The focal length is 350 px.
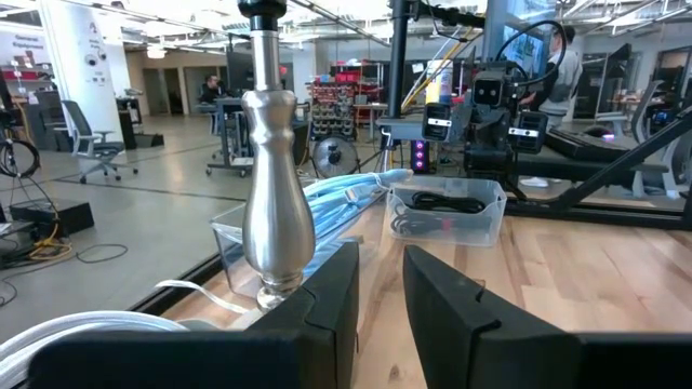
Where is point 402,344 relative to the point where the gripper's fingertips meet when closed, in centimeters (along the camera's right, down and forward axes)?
(3.8, 11.0, 20.0)

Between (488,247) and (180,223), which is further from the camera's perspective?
(180,223)

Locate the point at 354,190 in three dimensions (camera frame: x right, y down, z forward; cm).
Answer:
(0.6, -1.0, 43.8)

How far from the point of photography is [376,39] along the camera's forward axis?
13.682 feet

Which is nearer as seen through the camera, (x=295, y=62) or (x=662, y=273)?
(x=662, y=273)

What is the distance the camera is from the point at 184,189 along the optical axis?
3.402m

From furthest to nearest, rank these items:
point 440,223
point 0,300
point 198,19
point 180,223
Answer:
point 198,19 > point 180,223 > point 0,300 > point 440,223

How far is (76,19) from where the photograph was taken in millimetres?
3659

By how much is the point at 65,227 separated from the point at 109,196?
730 millimetres

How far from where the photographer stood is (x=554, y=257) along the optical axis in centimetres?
42.1

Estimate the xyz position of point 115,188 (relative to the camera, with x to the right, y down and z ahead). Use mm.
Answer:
(-2372, -101, 3519)

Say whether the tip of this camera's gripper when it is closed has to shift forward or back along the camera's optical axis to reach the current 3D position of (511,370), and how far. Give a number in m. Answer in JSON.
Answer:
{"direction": "back", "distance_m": 0.062}

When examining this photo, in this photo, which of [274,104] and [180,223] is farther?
[180,223]

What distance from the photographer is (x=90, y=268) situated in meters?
2.085

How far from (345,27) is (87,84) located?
9.813ft

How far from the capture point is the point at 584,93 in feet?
11.958

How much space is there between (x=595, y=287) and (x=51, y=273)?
265.7 centimetres

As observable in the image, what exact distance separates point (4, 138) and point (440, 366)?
12.109 ft

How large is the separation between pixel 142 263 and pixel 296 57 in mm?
3156

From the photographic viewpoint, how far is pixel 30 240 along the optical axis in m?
2.435

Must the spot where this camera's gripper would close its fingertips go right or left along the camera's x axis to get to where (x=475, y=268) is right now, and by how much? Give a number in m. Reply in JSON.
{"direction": "right", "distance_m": 0.140}

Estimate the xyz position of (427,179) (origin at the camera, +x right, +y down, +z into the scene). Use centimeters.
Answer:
(13.6, -3.2, 60.4)

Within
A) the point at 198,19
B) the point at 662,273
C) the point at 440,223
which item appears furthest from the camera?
the point at 198,19

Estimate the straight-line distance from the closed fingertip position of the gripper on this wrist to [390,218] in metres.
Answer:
0.445

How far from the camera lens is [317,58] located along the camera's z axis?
440.2 centimetres

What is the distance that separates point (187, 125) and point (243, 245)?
17.743ft

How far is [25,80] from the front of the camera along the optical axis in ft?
13.156
